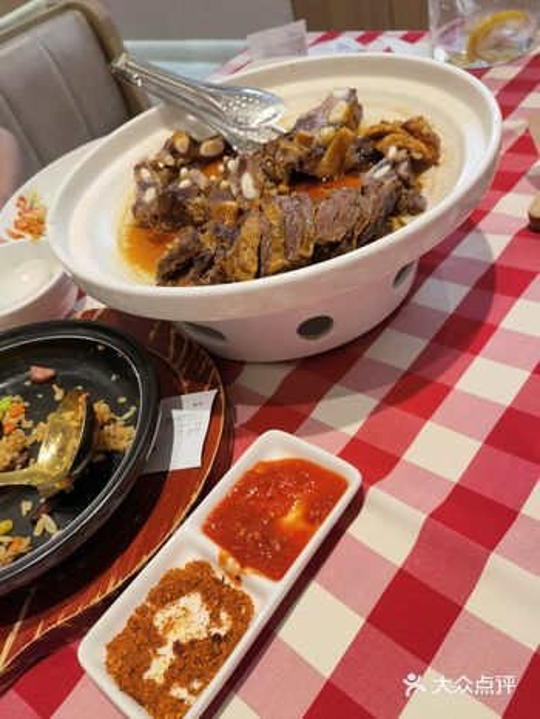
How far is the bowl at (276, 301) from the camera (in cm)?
43.6
